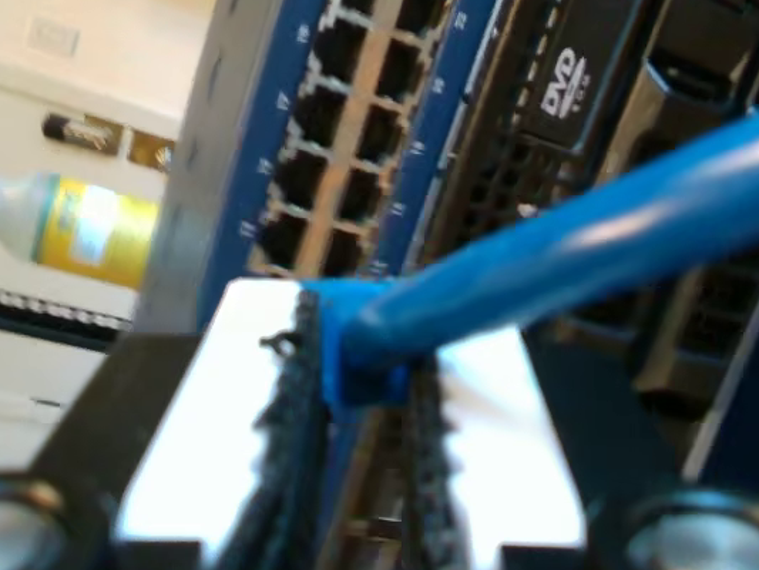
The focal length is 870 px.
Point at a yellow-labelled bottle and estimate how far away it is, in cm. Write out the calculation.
Location: (70, 224)
Opposite edges: (24, 258), (47, 174)
Size in the image = √((47 - 24)² + (258 - 174)²) = 87 px
Physical size ≈ 6.6 cm
Distance from the camera = focal length · physical size / size in the image = 870 · 6.6 / 87 = 66.0 cm
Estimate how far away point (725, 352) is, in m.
0.211
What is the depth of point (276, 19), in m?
0.180
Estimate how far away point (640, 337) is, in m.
0.206
